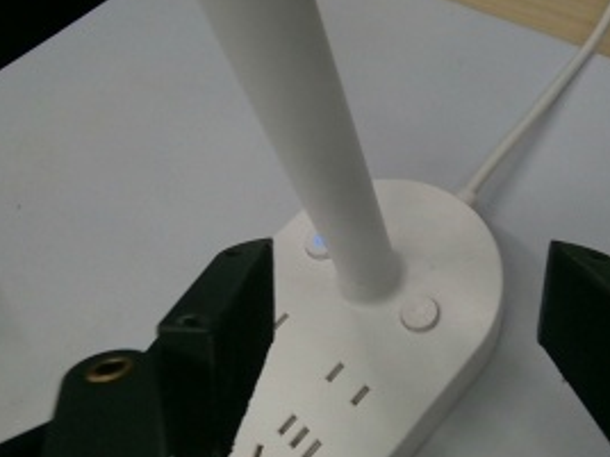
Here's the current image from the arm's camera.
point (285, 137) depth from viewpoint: 11.9 centimeters.
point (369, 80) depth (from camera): 30.0 centimeters.
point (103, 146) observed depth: 34.6 centimeters.
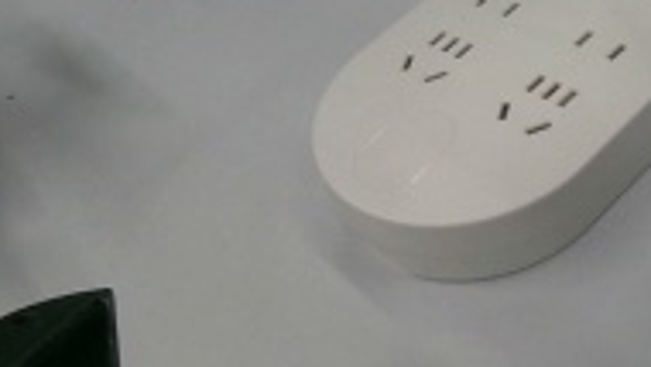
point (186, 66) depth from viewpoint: 35.6 centimeters.
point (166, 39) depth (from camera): 37.7 centimeters.
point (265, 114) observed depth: 31.6 centimeters.
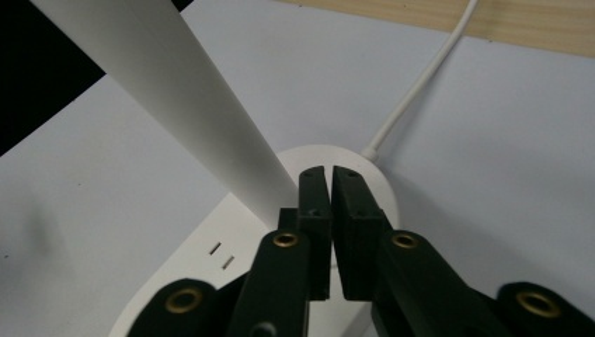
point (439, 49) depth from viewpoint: 22.5 centimeters.
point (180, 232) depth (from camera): 21.8 centimeters.
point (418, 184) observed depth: 17.6 centimeters.
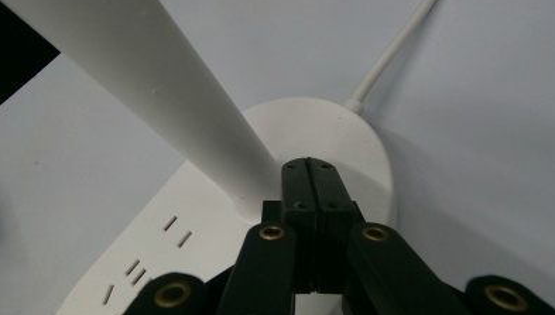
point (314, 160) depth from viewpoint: 12.1 centimeters.
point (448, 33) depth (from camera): 17.0 centimeters.
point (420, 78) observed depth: 16.2 centimeters.
